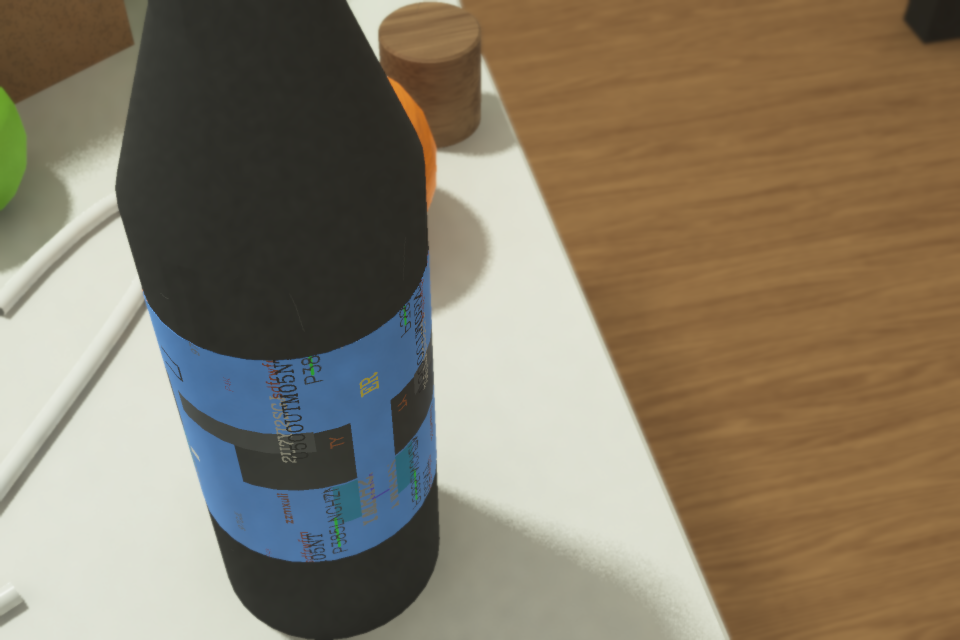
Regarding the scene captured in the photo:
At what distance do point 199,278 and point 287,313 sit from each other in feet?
0.056

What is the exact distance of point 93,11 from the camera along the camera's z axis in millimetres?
472

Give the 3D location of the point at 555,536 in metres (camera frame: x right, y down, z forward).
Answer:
(0.021, 0.061, 0.341)

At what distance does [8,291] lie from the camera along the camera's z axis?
15.52 inches

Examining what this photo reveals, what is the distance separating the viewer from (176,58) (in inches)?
7.88

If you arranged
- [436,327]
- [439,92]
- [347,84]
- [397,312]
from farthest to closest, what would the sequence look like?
[439,92]
[436,327]
[397,312]
[347,84]

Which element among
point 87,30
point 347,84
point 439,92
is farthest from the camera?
point 87,30

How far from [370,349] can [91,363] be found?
0.546 feet

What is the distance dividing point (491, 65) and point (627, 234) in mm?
446

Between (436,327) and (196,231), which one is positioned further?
(436,327)

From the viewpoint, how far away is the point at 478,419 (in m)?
0.368

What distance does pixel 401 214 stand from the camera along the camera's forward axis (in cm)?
22.6

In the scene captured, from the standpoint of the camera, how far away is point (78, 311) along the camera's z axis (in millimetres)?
397

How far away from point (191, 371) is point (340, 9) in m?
0.081

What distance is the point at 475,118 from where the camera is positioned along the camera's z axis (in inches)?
17.84

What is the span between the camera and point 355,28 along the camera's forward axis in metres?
0.213

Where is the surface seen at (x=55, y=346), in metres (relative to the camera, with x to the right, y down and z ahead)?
(-0.136, 0.008, 0.387)

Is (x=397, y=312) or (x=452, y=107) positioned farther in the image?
(x=452, y=107)

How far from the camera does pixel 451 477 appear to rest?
0.354 metres

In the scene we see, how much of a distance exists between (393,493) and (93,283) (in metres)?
0.173

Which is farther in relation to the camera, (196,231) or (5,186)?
(5,186)

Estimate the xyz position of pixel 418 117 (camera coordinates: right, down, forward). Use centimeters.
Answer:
(-2.0, -6.4, 38.5)

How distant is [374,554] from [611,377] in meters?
0.114
